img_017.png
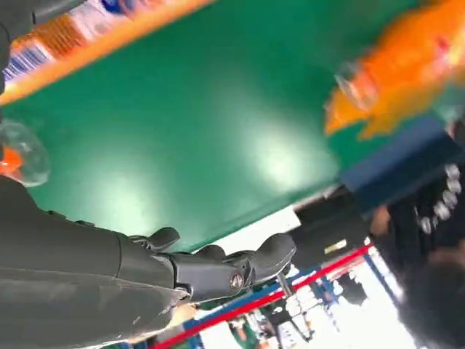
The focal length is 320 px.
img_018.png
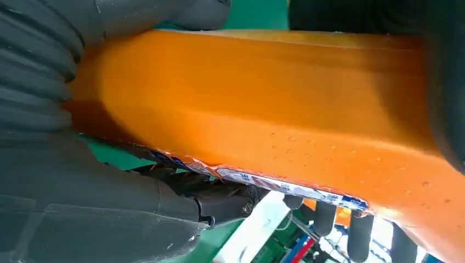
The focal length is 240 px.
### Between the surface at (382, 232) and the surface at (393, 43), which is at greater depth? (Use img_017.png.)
the surface at (382, 232)

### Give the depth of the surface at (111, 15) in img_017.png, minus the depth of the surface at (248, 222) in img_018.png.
-65.3 centimeters

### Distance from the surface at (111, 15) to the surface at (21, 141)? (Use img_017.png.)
18.0 centimeters

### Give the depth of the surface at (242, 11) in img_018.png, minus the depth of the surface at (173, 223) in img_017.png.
-33.5 centimeters

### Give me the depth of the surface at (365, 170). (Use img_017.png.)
76.9 centimeters

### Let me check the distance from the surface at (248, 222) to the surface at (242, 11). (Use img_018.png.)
69.6 centimeters

